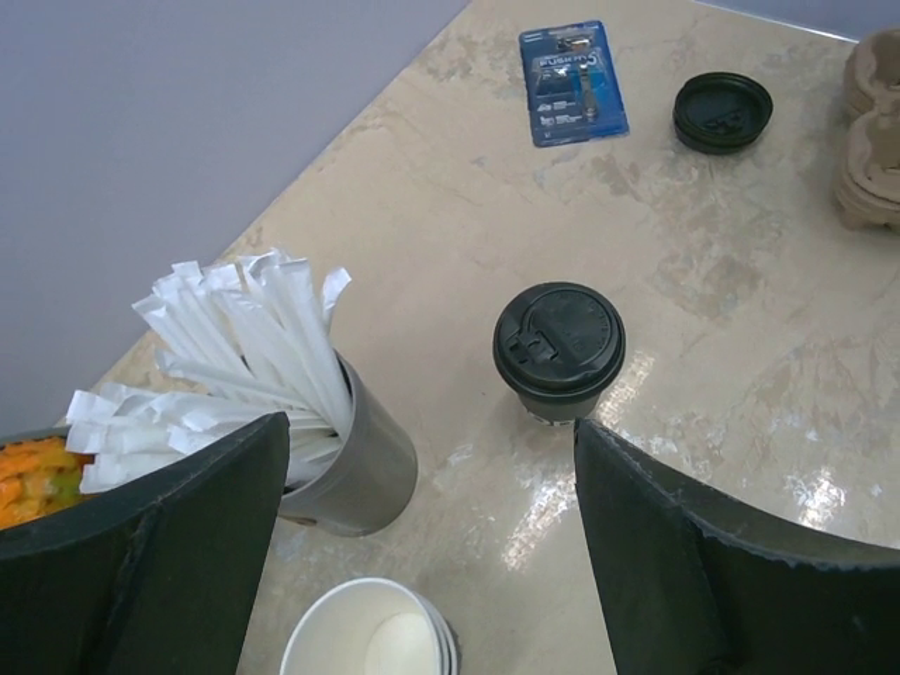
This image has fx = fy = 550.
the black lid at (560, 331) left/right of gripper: right
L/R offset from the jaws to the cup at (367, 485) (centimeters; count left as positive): 5.3
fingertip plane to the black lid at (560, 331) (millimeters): 171
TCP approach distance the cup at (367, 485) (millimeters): 95
